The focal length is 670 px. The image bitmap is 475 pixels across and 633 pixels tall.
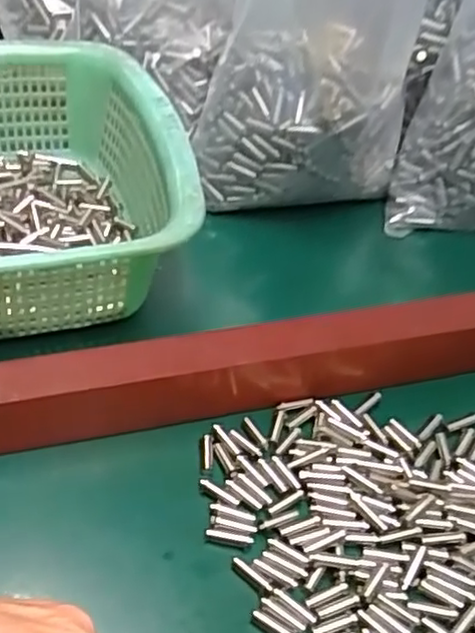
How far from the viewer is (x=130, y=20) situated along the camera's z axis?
0.509m

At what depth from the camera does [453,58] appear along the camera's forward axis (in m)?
0.495

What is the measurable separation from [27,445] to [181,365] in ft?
0.280

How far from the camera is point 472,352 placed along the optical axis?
0.393m

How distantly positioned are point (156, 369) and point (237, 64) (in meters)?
0.236

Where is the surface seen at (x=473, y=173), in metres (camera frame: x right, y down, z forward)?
(0.145, -0.082, 0.486)

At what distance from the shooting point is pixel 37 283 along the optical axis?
33.5 centimetres

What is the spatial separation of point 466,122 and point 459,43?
0.051 meters

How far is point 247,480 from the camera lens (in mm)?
316

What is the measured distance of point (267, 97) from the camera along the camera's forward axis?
46.2 cm

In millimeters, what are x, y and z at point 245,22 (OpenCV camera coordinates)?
(-1, -192, 519)

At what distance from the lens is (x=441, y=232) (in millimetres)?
514

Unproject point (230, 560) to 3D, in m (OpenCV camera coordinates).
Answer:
(-0.003, 0.109, 0.284)

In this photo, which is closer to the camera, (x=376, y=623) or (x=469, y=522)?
(x=376, y=623)

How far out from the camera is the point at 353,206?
518 mm

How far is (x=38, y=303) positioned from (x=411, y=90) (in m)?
0.339

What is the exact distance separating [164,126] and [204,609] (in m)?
0.276

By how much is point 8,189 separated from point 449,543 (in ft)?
1.026

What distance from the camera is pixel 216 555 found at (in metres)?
0.286

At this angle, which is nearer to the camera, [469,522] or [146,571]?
[146,571]
